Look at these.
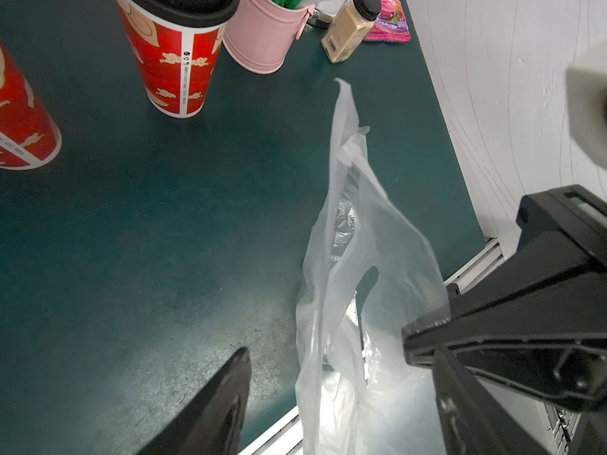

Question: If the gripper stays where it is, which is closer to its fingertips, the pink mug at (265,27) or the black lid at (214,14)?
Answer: the black lid

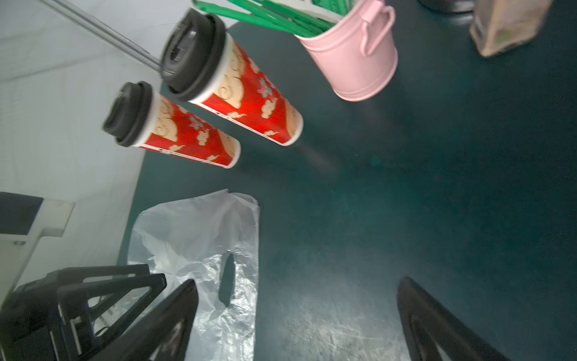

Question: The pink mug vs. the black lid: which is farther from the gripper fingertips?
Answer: the black lid

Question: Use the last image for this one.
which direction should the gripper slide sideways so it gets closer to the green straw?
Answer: left

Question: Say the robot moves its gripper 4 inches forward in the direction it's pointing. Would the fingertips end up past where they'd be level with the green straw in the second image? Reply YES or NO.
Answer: NO

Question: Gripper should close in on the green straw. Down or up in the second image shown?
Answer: up

